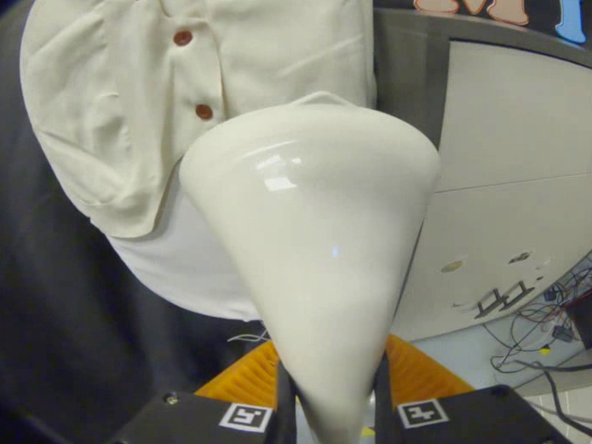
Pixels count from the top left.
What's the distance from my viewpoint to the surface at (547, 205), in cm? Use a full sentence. The estimated depth of the surface at (547, 205) from the camera is 19.4cm.
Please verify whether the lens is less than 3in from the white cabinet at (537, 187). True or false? false
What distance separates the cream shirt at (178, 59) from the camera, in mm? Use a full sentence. The camera sees the cream shirt at (178, 59) at a depth of 151mm.
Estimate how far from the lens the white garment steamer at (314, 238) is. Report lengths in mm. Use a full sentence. Relative to the camera, the white garment steamer at (314, 238) sits at a depth of 101mm.
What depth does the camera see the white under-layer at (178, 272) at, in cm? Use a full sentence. The camera sees the white under-layer at (178, 272) at a depth of 32.7cm.
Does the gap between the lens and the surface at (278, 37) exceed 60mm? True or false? true
